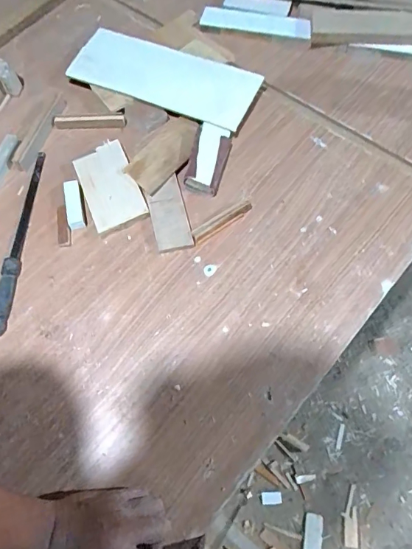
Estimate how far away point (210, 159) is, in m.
0.640
